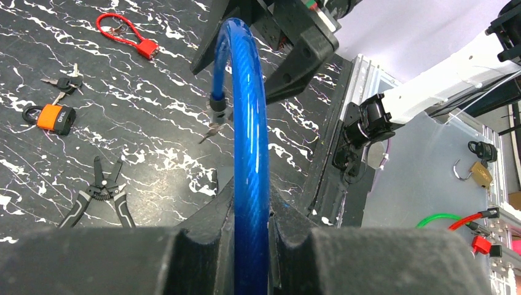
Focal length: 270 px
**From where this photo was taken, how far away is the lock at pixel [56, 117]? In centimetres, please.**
43.7 cm

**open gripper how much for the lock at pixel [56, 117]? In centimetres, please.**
4.2 cm

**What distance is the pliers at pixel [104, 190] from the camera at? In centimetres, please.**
44.1 cm

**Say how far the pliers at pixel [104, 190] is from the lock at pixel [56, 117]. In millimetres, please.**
144 mm

